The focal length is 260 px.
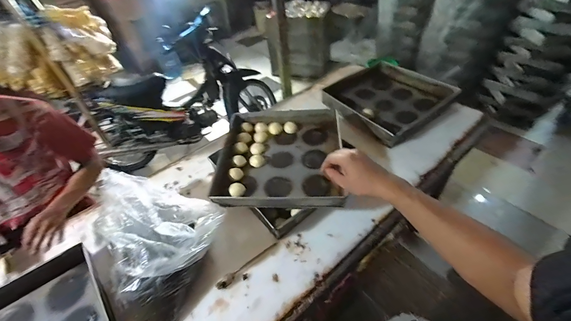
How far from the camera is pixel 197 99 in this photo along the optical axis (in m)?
2.219

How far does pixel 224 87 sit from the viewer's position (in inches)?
87.62

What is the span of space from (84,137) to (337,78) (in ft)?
3.742

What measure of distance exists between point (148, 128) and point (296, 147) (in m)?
1.776

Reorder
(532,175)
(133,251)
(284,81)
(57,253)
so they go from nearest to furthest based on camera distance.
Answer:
(133,251), (57,253), (532,175), (284,81)

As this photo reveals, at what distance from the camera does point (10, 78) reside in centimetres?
156.7

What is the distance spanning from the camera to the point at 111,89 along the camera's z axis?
6.300 feet

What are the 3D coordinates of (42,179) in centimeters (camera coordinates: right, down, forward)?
(-78.3, 6.0, 82.7)

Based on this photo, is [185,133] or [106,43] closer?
[106,43]

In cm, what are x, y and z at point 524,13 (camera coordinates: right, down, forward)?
(176.4, -108.5, 189.2)

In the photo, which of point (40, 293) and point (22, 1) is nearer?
point (40, 293)

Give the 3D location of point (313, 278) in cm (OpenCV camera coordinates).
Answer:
(7.5, 31.2, 67.5)

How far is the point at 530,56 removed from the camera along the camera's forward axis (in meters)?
2.006

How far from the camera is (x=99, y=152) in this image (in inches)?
81.52

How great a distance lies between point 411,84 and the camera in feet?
4.013

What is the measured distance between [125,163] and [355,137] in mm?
2053

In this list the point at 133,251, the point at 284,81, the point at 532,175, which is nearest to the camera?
the point at 133,251

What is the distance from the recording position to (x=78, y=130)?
90.4 centimetres

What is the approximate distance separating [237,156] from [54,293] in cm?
63.0

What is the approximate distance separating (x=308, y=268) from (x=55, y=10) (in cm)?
211.8

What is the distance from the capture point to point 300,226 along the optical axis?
78.2 centimetres

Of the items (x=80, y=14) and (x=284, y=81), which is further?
(x=284, y=81)

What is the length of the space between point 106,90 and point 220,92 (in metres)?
0.832
